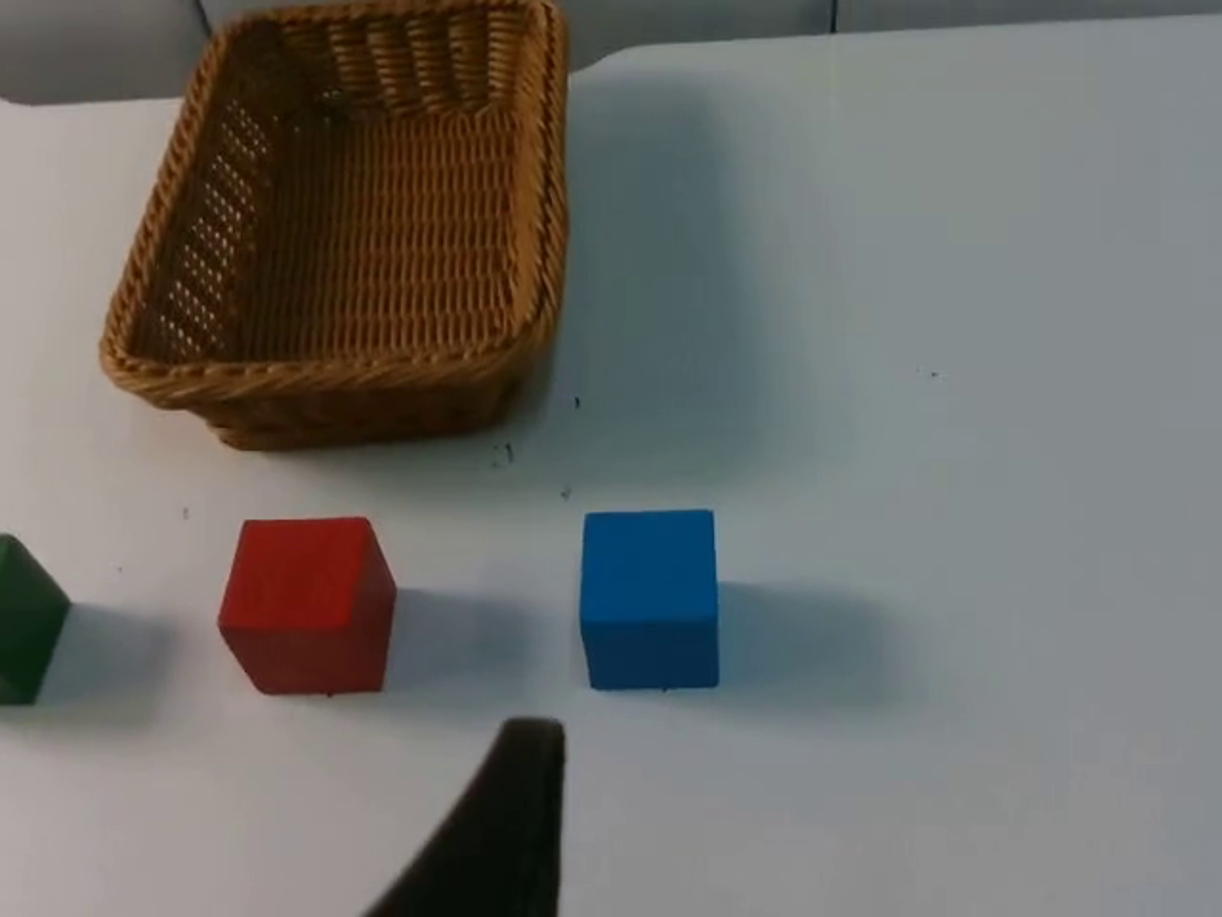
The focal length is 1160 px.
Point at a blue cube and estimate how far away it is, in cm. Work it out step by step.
Pixel: (652, 597)
Endpoints: (649, 511), (649, 688)
Span in pixels = 688 - 511 = 177 px
Actual span ≈ 6.9 cm
Depth = focal length * actual span / span in pixels = 1160 * 6.9 / 177 = 45.2 cm
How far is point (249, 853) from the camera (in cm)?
42.3
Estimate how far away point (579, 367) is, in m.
0.559
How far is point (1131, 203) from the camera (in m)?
0.601
